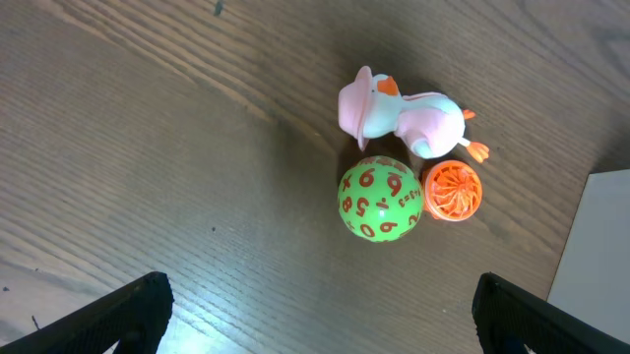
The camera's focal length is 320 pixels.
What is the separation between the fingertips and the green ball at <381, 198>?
134 millimetres.

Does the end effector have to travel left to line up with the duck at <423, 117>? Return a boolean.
False

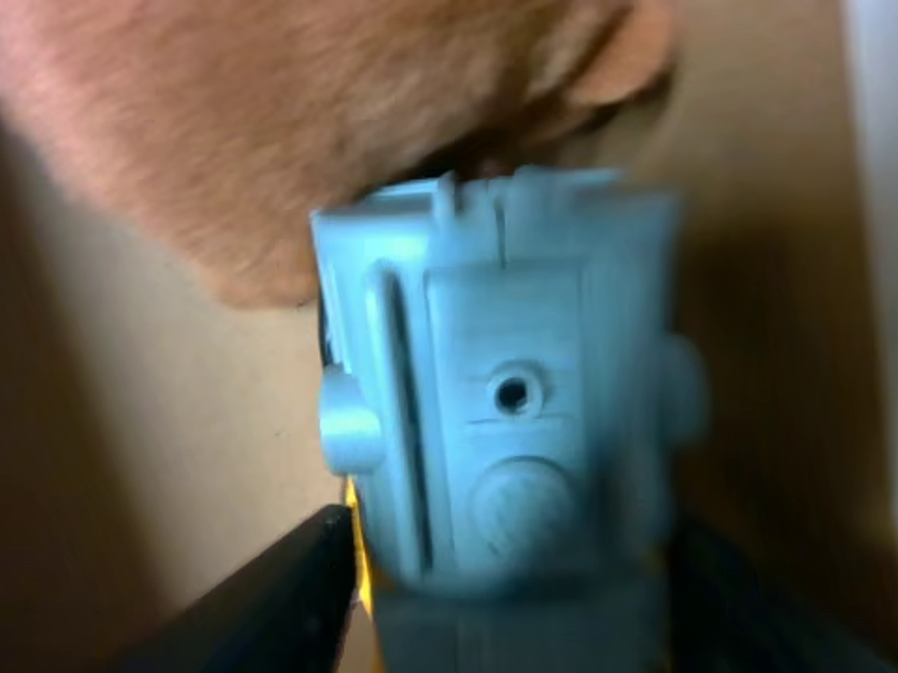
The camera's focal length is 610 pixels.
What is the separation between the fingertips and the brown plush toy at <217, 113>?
79 millimetres.

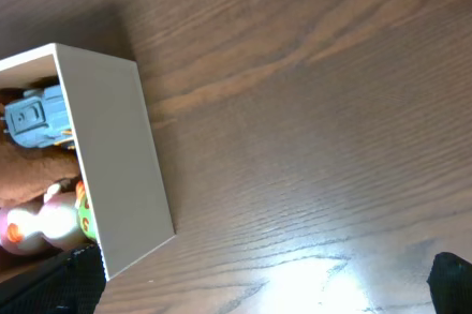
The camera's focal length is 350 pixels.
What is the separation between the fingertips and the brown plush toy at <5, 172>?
328 millimetres.

